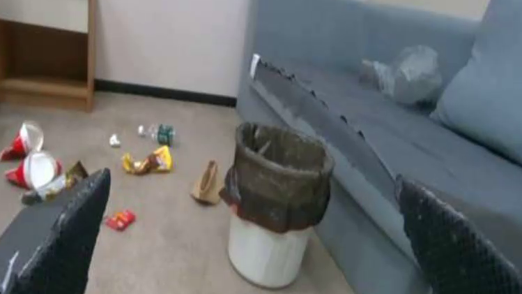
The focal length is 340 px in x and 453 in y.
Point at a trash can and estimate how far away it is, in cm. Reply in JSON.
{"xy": [275, 191], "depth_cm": 74.9}
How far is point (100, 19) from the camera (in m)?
1.713
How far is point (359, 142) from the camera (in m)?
0.888
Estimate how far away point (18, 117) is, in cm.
136.0
